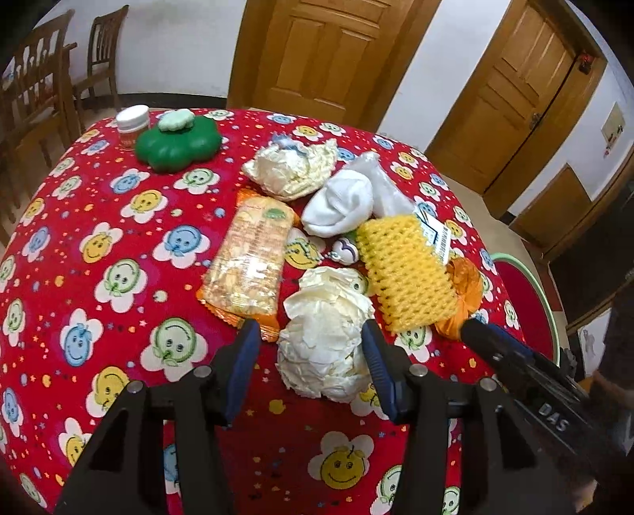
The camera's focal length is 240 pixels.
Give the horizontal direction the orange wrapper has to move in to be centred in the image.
Left
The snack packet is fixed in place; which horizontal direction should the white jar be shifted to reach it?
Right
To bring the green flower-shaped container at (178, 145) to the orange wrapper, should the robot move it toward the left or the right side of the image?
Right
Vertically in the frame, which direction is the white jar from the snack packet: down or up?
Up
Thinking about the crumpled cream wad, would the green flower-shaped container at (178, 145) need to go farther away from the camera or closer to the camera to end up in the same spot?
Closer
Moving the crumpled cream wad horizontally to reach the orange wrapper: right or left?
Right
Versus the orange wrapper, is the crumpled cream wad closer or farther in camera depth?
Closer
